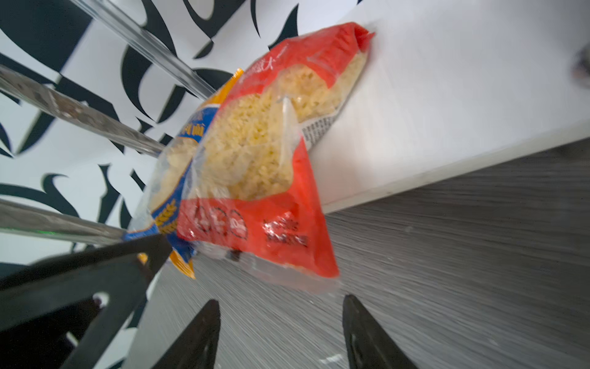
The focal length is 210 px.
the bag at x=250, y=208 alignment move from the gripper's centerline = 2.6 cm to the left / 0.9 cm up
forward reach from the jaw tips to the bag at x=250, y=208 = 6.2 cm
